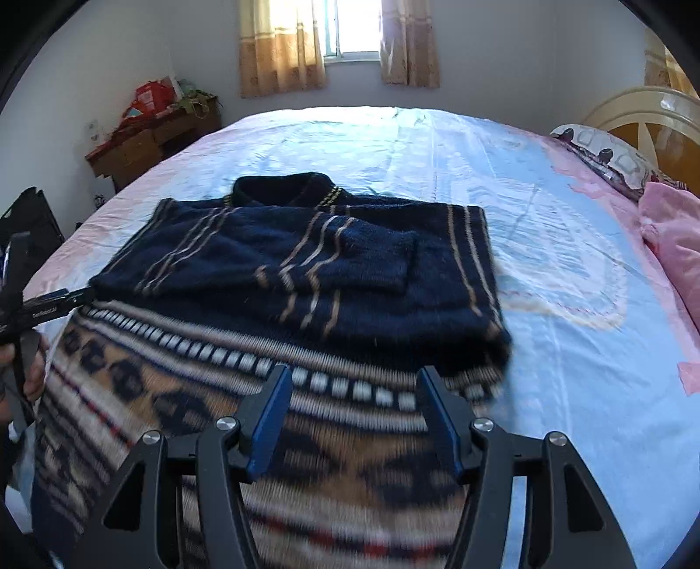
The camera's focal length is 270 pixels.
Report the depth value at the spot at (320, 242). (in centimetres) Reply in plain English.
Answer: Roughly 25.2 cm.
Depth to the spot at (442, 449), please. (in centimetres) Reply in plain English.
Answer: Estimated at 7.8 cm.
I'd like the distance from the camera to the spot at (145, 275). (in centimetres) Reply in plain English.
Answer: Depth: 23.5 cm.
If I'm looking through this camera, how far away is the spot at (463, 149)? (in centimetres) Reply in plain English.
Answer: 49.2 cm, roughly.
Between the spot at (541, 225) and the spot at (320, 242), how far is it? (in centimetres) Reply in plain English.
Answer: roughly 29.7 cm
